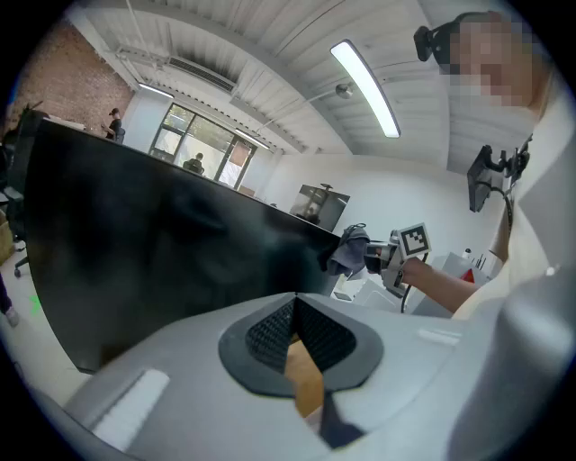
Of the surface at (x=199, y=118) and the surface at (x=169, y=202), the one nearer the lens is the surface at (x=169, y=202).
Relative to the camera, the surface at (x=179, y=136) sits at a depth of 324 centimeters.
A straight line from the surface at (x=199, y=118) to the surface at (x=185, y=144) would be 100 centimeters long.
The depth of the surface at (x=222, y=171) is 443 centimeters.
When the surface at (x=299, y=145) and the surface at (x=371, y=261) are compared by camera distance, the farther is the surface at (x=299, y=145).
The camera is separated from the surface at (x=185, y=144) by 345 centimeters.
